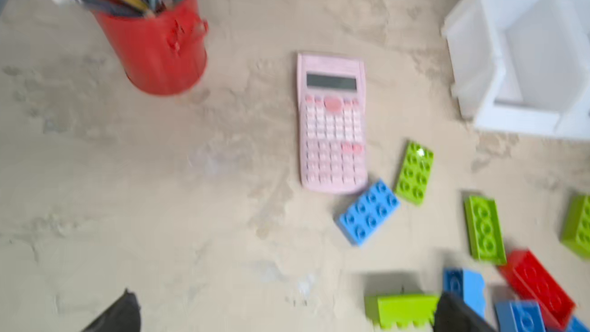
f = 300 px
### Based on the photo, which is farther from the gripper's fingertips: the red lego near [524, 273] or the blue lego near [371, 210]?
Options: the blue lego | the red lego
the red lego

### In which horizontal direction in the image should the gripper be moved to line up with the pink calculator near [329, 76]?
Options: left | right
right

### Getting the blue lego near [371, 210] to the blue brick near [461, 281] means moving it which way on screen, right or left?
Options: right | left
right

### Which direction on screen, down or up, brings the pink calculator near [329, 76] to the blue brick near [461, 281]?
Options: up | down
down

